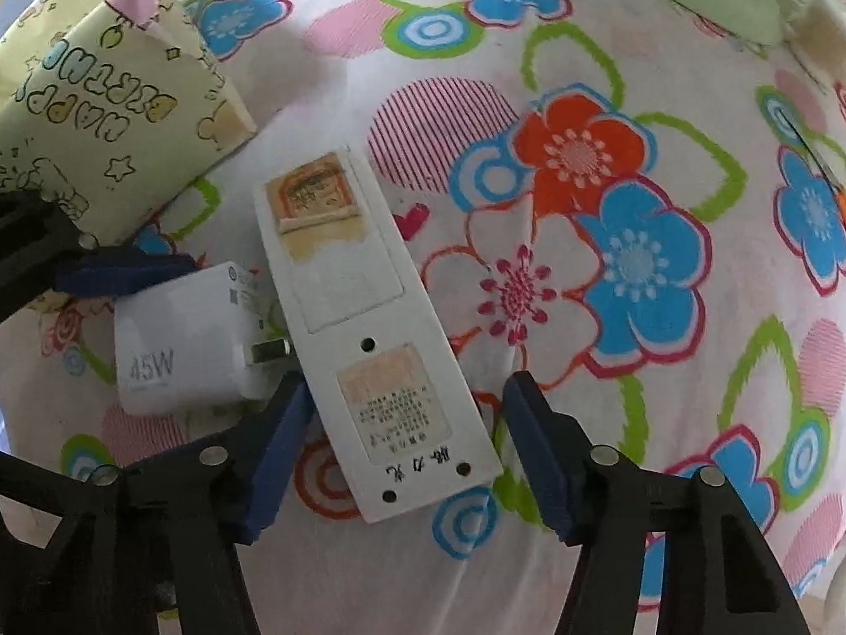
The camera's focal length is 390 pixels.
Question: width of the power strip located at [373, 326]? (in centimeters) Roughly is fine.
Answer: roughly 4 cm

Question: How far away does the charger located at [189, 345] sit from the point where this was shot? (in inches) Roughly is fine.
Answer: roughly 4 in

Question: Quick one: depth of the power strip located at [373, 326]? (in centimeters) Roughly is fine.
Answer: roughly 11 cm

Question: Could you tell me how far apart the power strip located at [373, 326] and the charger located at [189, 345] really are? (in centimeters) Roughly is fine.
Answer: roughly 6 cm

